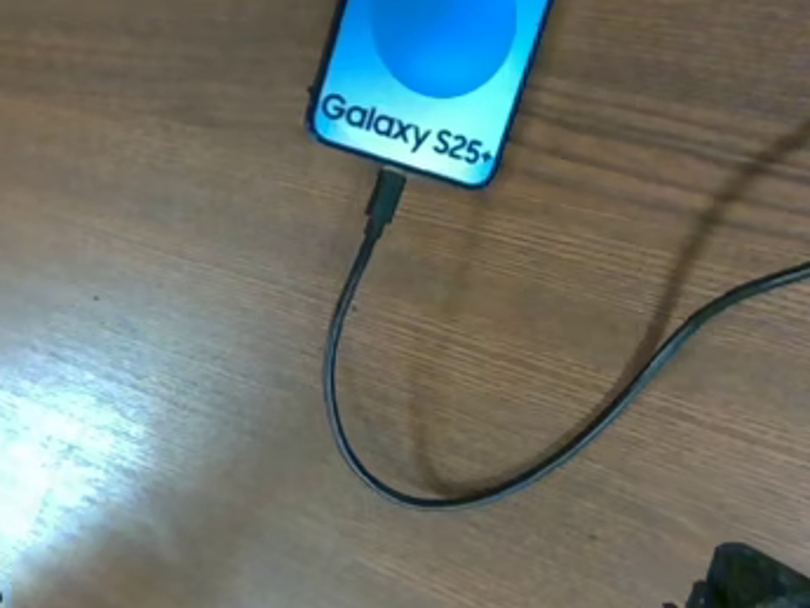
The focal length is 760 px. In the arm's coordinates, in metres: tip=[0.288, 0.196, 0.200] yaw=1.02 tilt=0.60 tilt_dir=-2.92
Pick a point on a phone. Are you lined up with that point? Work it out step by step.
Phone: pixel (440, 19)
Going straight down, the gripper lands at: (588, 385)
Offset right in the picture ≈ -0.050 m
Offset up in the picture ≈ 0.136 m
Picture right, in the arm's axes = (cos(yaw), sin(yaw)) = (cos(1.02), sin(1.02)) = (0.523, 0.852)
Picture up, in the arm's axes = (-sin(yaw), cos(yaw)) = (-0.852, 0.523)
Move = offset right * picture right + offset up * picture up = -0.050 * (0.523, 0.852) + 0.136 * (-0.852, 0.523) = (-0.142, 0.029) m
Target = tip + move = (0.288, 0.196) + (-0.142, 0.029) = (0.146, 0.225) m
Distance to move = sqrt((-0.142)^2 + 0.029^2) = 0.145 m
Lined up (within 0.02 m)? 0.145 >= 0.02, so no
